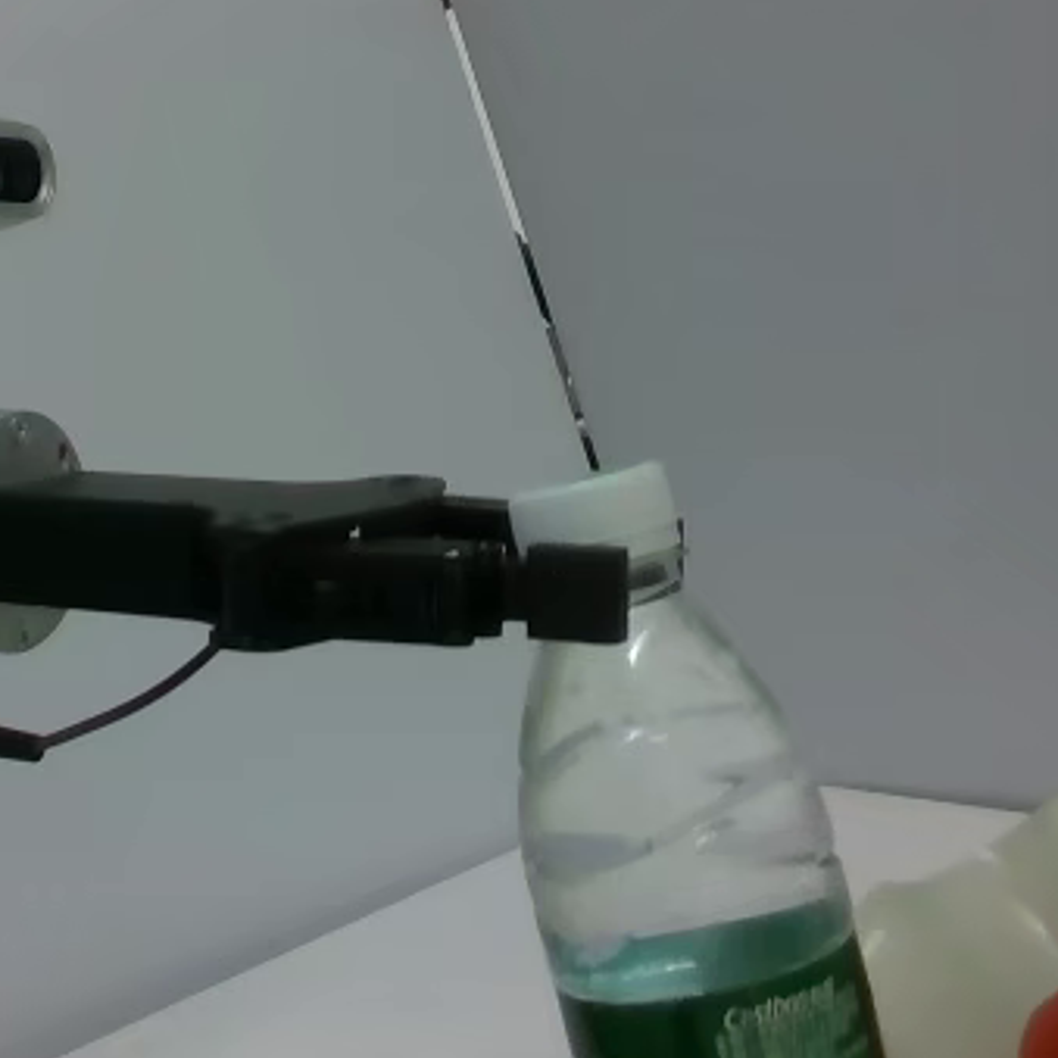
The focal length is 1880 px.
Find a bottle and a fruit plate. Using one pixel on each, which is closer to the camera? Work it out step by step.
Bottle: at (678, 837), depth ≈ 36.0 cm
Fruit plate: at (975, 944), depth ≈ 51.9 cm
Compare the depths: 36.0 < 51.9
Closer: bottle
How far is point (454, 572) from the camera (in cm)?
36.8
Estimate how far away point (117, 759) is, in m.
0.845
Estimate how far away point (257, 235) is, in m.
0.874
